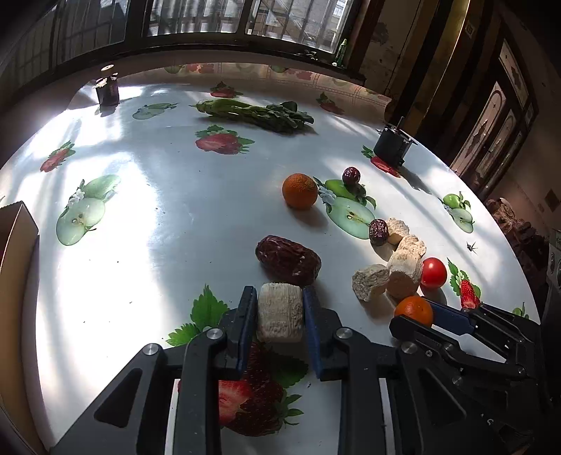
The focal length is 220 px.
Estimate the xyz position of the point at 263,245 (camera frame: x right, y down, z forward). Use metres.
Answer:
(-0.010, 0.006, 0.138)

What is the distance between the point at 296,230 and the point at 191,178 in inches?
4.39

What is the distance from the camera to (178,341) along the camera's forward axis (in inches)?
4.05

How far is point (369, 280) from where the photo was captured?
13.4 cm

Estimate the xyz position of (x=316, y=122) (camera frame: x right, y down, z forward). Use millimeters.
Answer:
(73, -223, 376)

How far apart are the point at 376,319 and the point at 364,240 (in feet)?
0.25

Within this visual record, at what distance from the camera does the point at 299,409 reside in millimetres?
92

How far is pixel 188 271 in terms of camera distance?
0.433 ft

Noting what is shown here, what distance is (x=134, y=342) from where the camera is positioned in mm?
93

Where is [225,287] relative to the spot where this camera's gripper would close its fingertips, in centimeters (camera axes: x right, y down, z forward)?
(-3.4, -0.2, 0.2)

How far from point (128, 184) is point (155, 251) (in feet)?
0.30

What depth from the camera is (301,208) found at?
190 mm

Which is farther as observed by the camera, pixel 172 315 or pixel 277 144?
pixel 277 144

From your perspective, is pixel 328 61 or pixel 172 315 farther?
pixel 328 61

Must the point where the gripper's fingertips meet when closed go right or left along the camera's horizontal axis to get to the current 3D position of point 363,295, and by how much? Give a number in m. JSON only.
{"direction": "right", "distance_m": 0.060}

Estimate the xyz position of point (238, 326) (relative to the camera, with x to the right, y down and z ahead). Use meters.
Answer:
(-0.017, 0.038, 0.085)

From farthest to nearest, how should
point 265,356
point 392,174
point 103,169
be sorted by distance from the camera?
1. point 392,174
2. point 103,169
3. point 265,356

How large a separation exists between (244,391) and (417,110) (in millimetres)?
1450

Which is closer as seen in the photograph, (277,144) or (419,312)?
(419,312)

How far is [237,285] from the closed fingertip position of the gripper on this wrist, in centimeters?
2.7

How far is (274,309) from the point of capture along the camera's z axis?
10.7cm

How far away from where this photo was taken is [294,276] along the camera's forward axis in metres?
0.13

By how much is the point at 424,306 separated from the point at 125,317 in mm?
202

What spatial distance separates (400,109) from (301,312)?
1.49 meters

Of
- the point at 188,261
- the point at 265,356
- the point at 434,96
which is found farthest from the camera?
the point at 434,96

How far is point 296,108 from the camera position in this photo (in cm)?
33.8

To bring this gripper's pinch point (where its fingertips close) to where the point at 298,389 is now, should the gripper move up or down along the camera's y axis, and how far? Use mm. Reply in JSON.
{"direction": "down", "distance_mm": 53}
